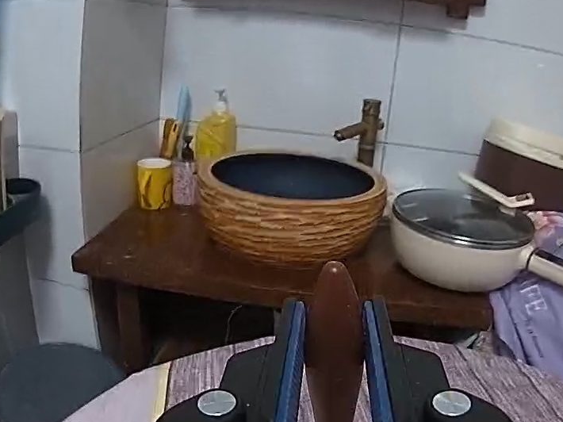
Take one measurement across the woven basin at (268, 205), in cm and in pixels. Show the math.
Real size: about 34.2 cm
Opposite edges: (201, 208), (383, 208)
Size in the image = 383 - 201 = 182 px
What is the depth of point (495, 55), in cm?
115.6
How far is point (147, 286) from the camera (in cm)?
83.7
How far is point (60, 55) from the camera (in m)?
0.786
